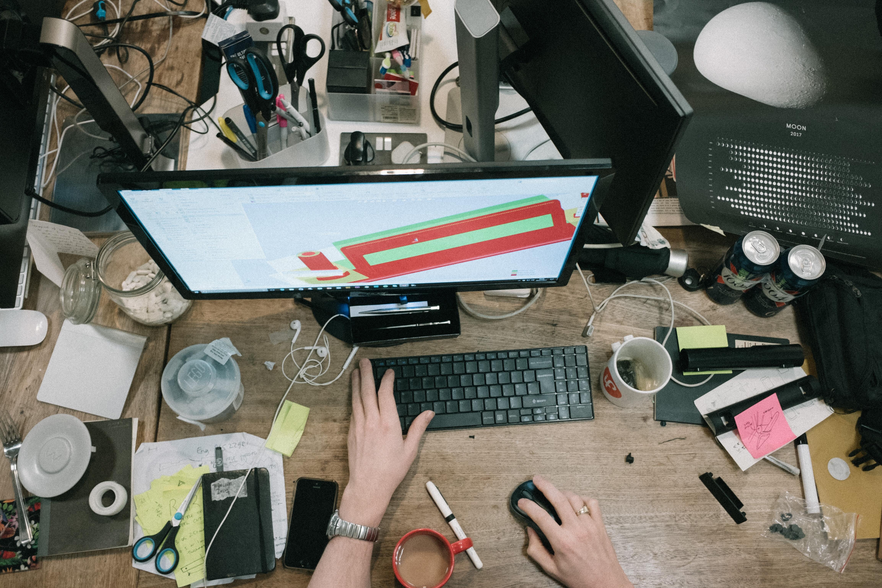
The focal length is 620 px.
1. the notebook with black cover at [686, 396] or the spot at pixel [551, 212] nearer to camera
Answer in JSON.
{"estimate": "spot at pixel [551, 212]"}
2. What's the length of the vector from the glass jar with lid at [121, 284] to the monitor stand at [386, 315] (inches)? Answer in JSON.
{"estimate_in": 15.1}
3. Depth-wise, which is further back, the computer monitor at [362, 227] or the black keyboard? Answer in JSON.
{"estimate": "black keyboard"}
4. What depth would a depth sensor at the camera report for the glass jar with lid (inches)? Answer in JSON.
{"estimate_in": 35.2}
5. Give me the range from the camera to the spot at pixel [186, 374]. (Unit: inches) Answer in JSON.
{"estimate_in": 33.9}
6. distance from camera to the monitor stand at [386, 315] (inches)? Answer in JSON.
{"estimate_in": 36.5}
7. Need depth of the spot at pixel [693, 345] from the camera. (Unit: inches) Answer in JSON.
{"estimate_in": 36.4}
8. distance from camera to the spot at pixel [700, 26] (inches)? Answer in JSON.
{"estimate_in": 41.7}
